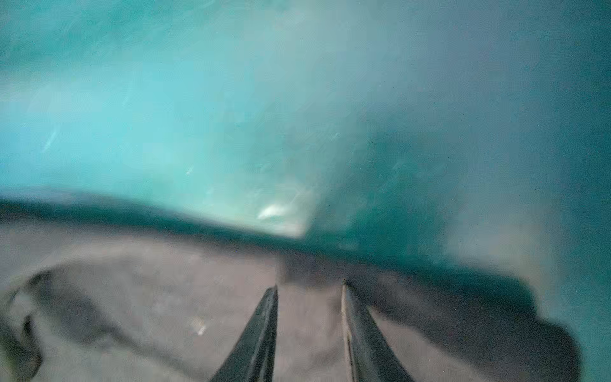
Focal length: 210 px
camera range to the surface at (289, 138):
0.095 meters.
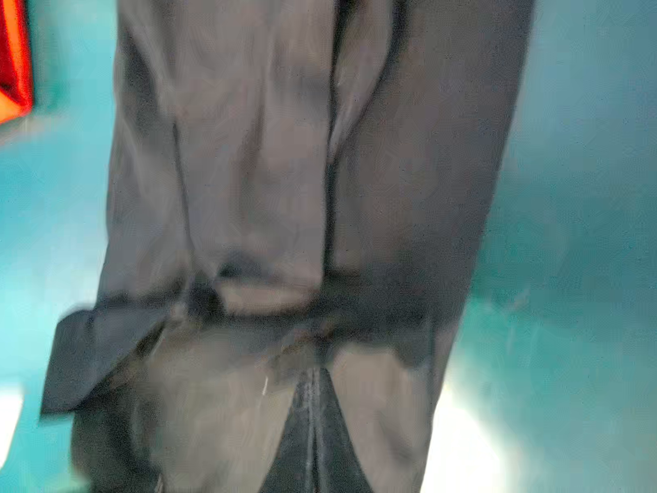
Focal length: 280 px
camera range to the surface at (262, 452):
0.158 meters.
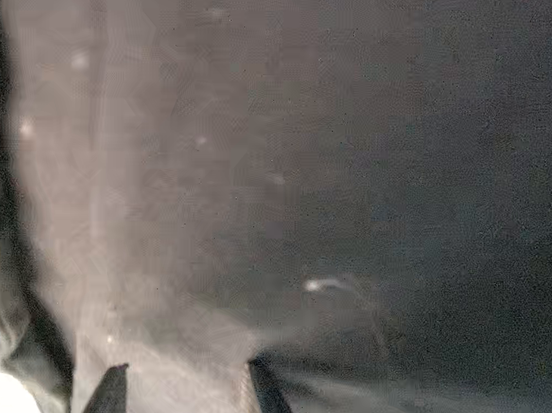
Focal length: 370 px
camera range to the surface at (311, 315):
0.084 meters.
